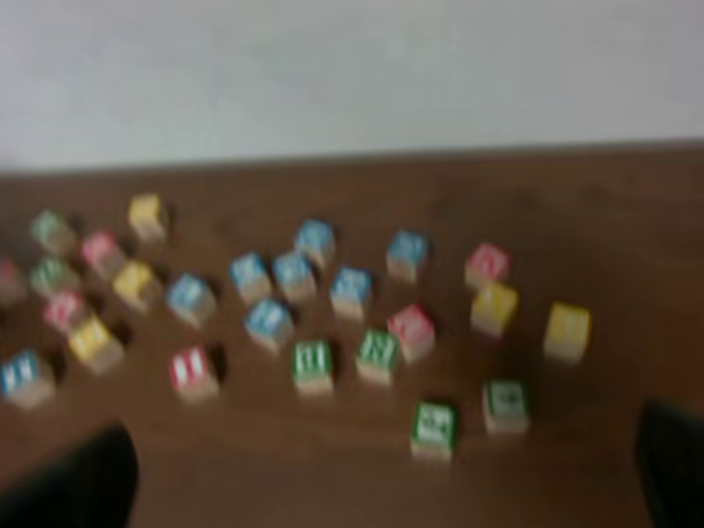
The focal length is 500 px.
**I need the distance between the fingertips and the yellow block located at (494, 303). Answer in inches. No need to be exact.**
14in

